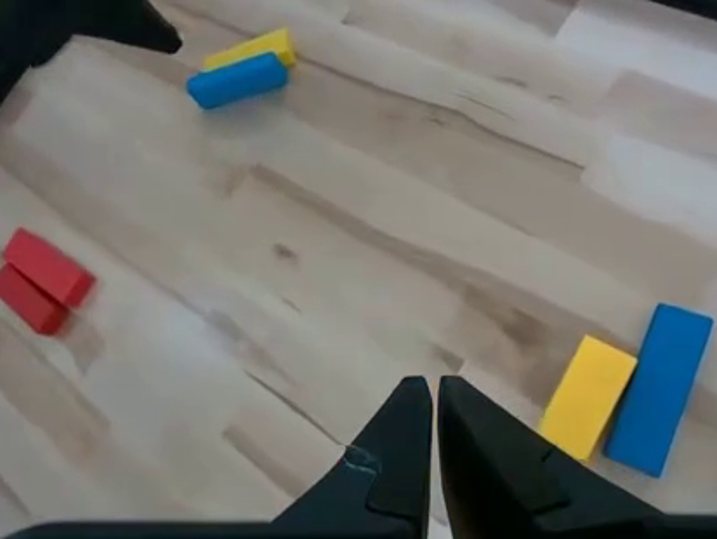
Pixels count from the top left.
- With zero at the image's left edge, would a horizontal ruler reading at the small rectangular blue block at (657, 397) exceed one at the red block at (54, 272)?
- yes
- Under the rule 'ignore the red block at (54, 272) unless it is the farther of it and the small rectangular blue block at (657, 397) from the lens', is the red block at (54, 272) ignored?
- no
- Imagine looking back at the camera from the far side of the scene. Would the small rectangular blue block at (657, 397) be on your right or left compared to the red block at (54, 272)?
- left
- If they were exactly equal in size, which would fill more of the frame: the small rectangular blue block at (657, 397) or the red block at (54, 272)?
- the small rectangular blue block
